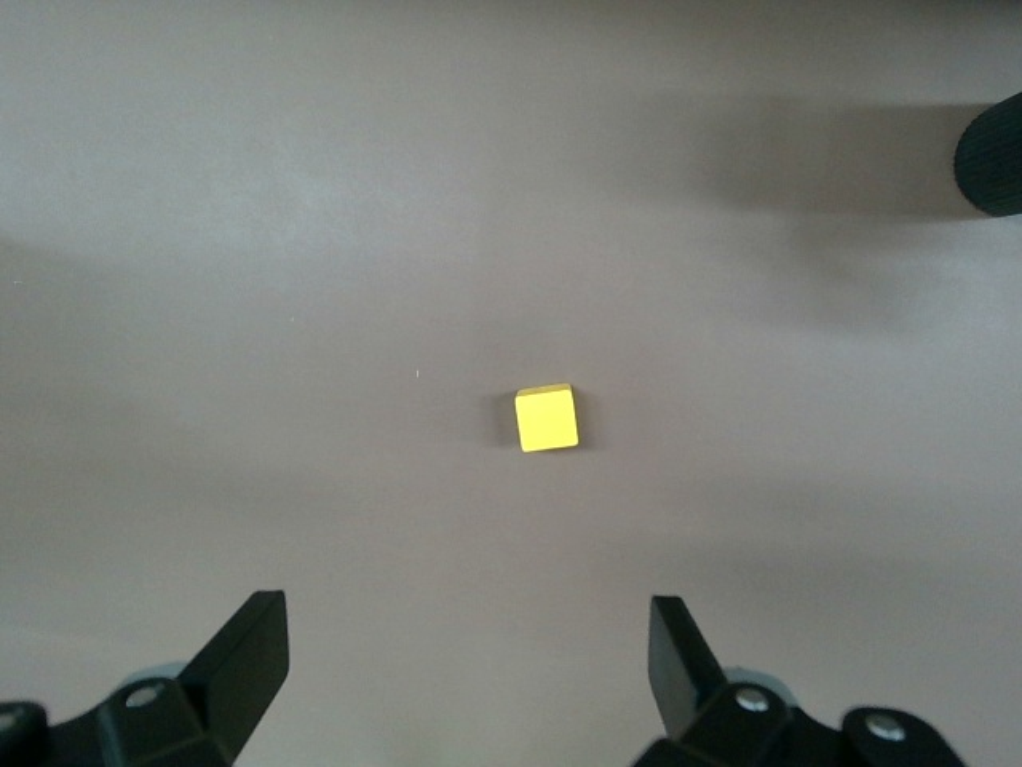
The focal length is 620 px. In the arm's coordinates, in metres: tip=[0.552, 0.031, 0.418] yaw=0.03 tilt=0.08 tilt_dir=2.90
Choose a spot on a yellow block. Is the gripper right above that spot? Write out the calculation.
Yellow block: pixel (545, 419)
Spot straight below the gripper: (531, 414)
Offset right in the image: about 0.012 m
Offset up in the image: about -0.004 m
Image right, in the arm's axes = (cos(yaw), sin(yaw)) = (cos(0.03), sin(0.03)) = (1.000, 0.030)
Image up, in the arm's axes = (-sin(yaw), cos(yaw)) = (-0.030, 1.000)
Move = offset right * image right + offset up * image up = 0.012 * (1.000, 0.030) + (-0.004) * (-0.030, 1.000) = (0.012, -0.004) m
Goal = tip + move = (0.552, 0.031) + (0.012, -0.004) = (0.564, 0.027) m
Length of the move = sqrt(0.012^2 + (-0.004)^2) = 0.013 m
Lined up (within 0.02 m)? 0.013 < 0.02, so yes
